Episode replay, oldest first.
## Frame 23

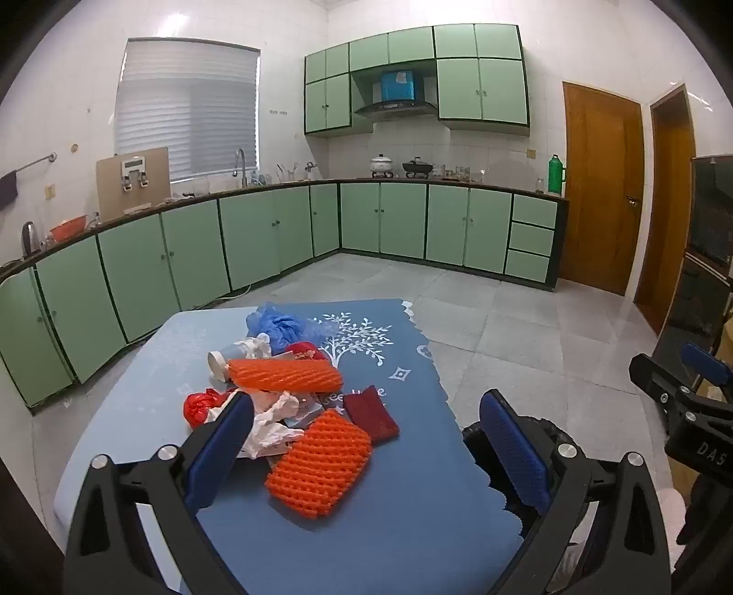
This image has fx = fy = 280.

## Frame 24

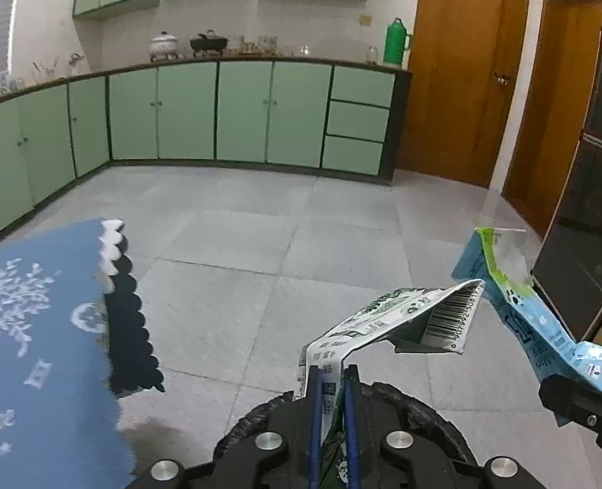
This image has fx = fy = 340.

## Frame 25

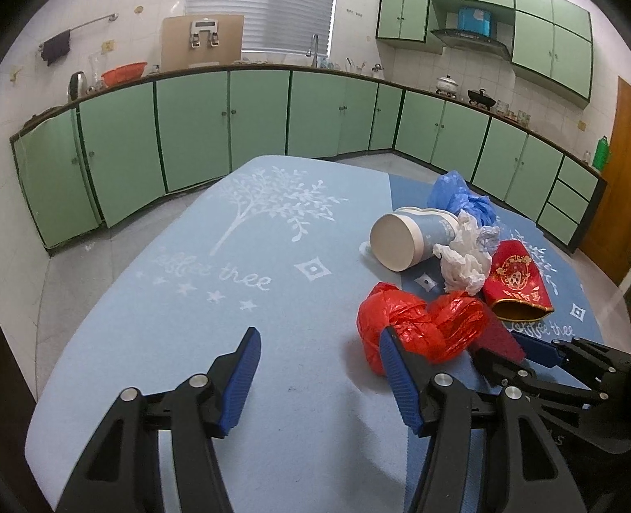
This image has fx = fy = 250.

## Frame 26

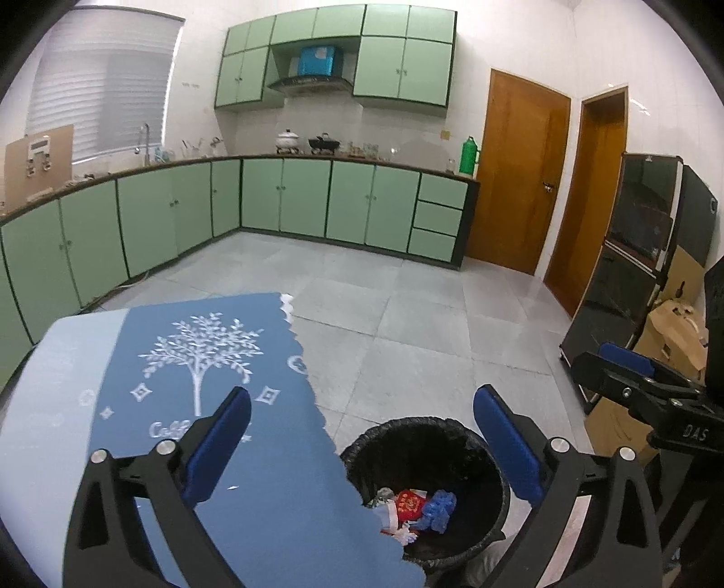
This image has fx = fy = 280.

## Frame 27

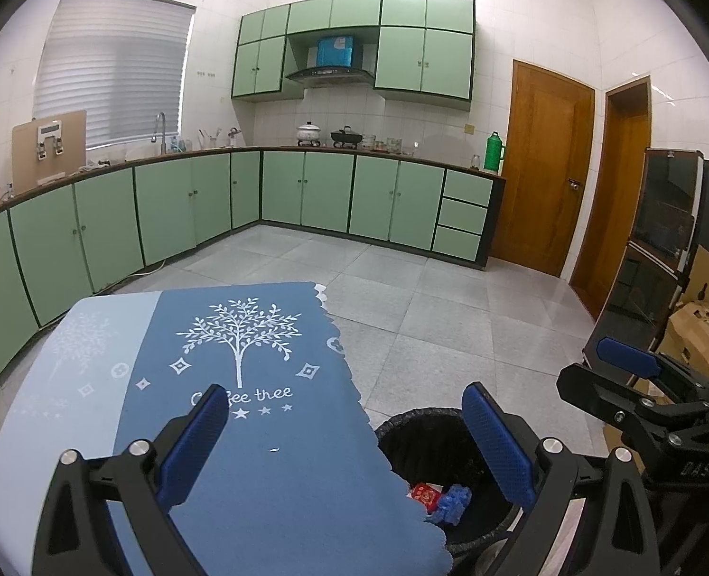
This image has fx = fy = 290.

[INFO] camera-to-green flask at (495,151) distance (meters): 1.8
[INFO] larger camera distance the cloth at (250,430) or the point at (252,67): point at (252,67)
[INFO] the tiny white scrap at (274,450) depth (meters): 0.3
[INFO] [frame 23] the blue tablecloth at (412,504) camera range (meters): 0.2
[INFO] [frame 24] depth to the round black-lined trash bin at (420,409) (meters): 0.4
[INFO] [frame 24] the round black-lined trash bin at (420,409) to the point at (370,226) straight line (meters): 1.2
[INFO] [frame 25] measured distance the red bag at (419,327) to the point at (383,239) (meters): 0.1
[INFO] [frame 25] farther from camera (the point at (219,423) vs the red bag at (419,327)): red bag at (419,327)
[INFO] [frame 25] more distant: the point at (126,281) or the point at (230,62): point at (230,62)
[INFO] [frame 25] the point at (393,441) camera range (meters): 0.1
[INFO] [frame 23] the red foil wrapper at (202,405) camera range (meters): 0.3
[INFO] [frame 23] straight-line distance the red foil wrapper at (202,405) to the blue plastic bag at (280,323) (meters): 0.2
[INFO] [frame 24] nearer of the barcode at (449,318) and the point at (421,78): barcode at (449,318)
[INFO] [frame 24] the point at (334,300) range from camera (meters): 1.1
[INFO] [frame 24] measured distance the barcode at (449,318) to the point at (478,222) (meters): 1.9
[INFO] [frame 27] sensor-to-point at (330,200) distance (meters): 2.4
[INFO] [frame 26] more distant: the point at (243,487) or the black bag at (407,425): black bag at (407,425)
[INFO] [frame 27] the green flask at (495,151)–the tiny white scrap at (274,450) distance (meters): 2.3
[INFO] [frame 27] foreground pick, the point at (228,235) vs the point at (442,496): point at (442,496)
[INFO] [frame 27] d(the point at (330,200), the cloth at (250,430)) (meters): 2.3
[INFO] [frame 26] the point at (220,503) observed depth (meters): 0.2
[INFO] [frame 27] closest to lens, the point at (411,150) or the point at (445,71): point at (445,71)
